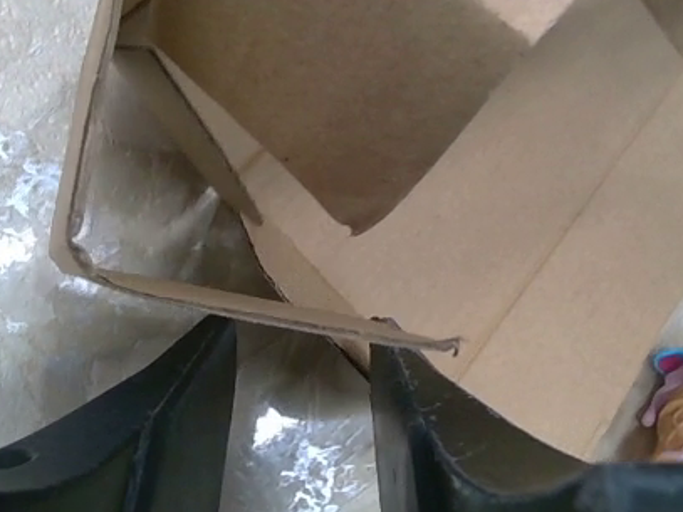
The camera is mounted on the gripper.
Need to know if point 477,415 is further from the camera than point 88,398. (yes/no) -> no
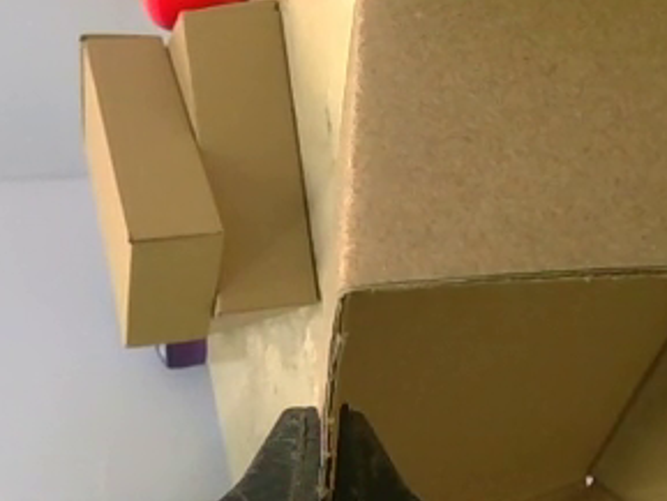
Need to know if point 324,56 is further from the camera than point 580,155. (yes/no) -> yes
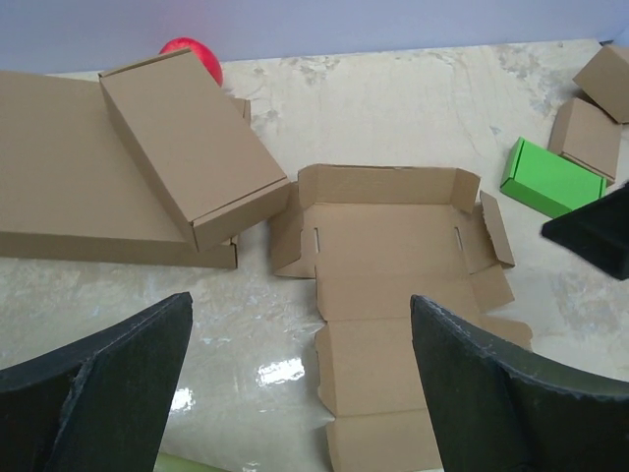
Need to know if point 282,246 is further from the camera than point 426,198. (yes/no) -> no
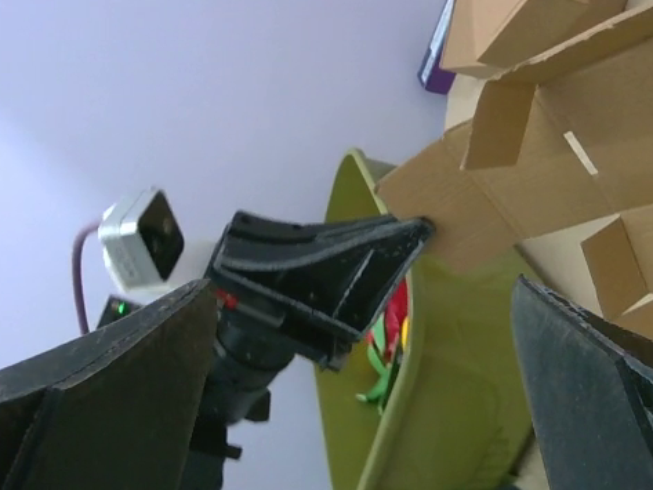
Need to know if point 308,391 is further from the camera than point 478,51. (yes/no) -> yes
